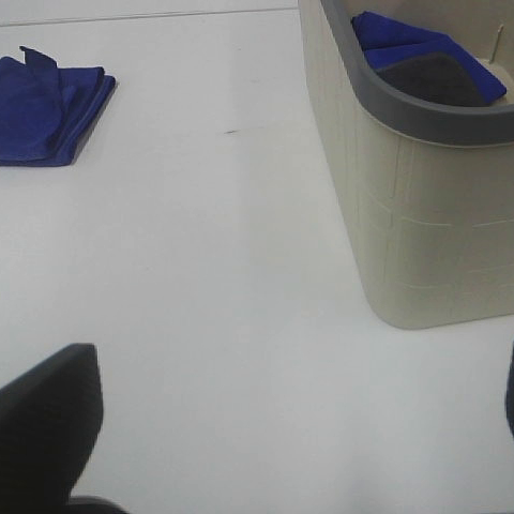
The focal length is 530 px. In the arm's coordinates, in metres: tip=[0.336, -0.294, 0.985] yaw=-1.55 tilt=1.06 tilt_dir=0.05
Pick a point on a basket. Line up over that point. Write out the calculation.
Basket: at (472, 247)
Going straight down, the gripper lands: below the picture
Gap right in the picture: about 0.098 m
Gap up in the picture: about 0.143 m
Picture right, in the arm's axes = (cos(yaw), sin(yaw)) = (cos(-1.55), sin(-1.55)) = (0.021, -1.000)
Picture up, in the arm's axes = (-sin(yaw), cos(yaw)) = (1.000, 0.021)
Move = gap right * picture right + gap up * picture up = 0.098 * (0.021, -1.000) + 0.143 * (1.000, 0.021) = (0.145, -0.095) m
Goal = tip + move = (0.336, -0.294) + (0.145, -0.095) = (0.481, -0.389) m
Distance to move = sqrt(0.145^2 + (-0.095)^2) = 0.173 m
Lined up to begin with (within 0.02 m)? 0.173 >= 0.02, so no
